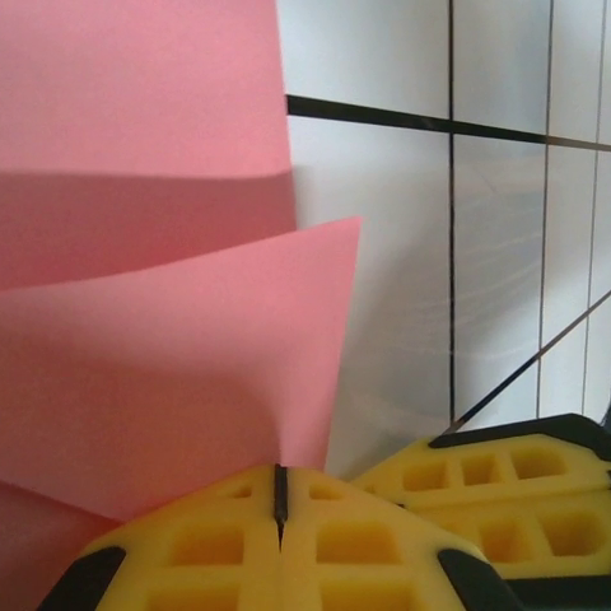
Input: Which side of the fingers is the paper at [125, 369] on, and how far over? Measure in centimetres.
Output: 2.4 centimetres to the left
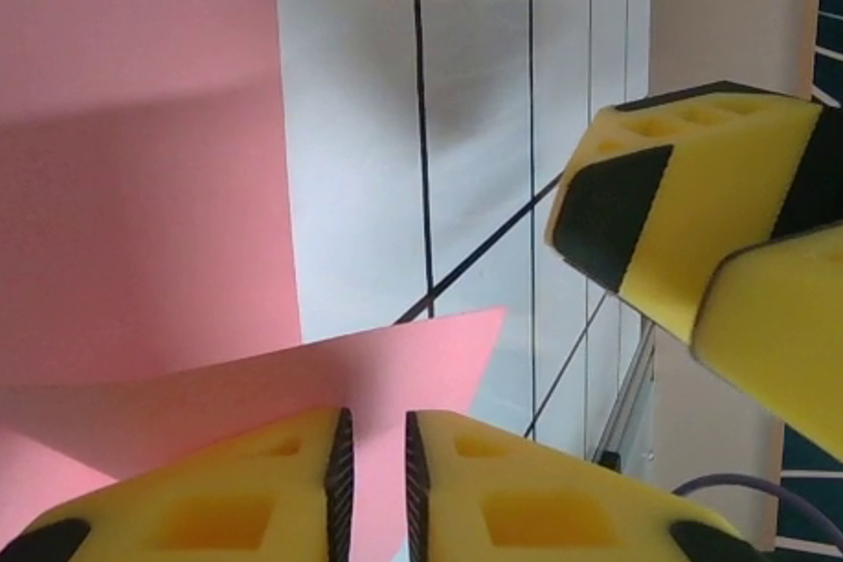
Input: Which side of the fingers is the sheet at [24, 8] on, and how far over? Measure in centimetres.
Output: 4.6 centimetres to the left
